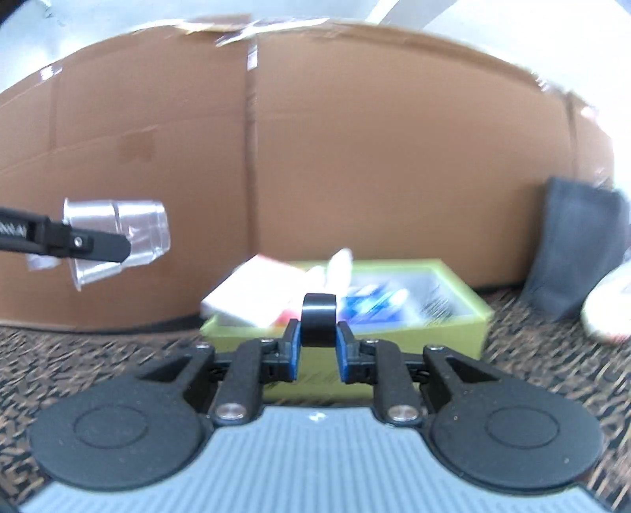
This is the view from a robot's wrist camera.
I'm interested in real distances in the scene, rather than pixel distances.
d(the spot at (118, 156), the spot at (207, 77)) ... 173 mm
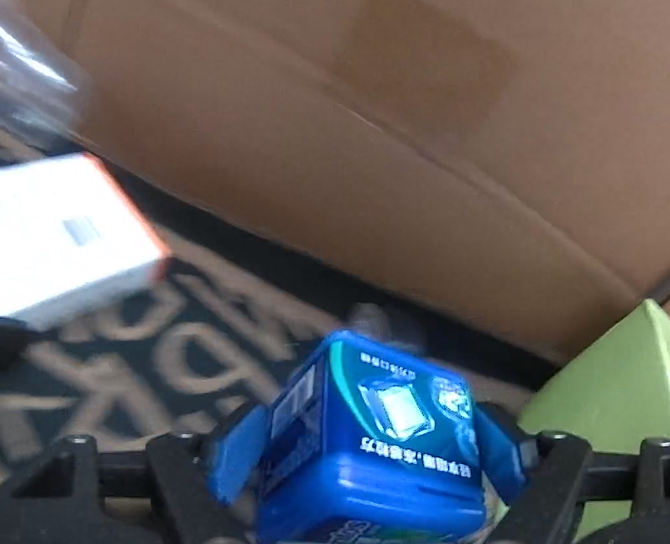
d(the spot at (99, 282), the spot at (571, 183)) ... 204 mm
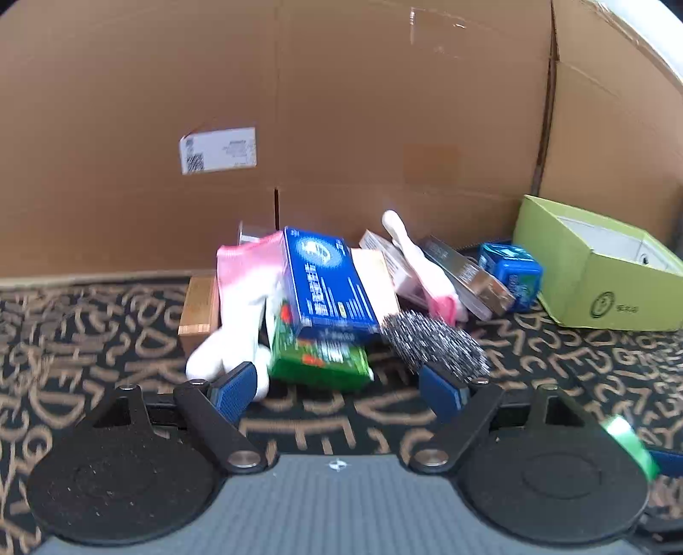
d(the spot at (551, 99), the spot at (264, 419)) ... 472 mm
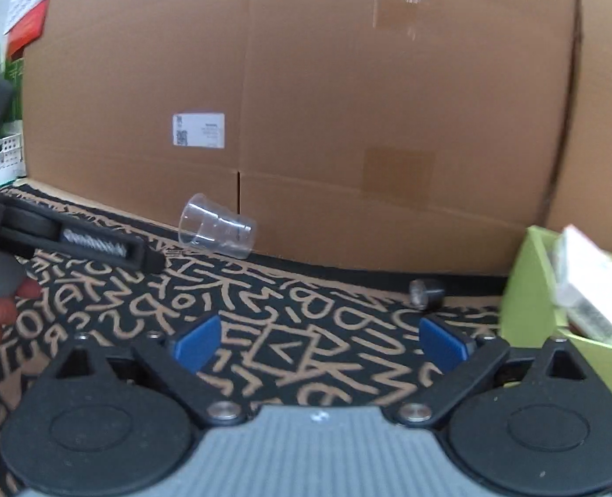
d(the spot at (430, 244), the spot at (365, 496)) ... 314 mm
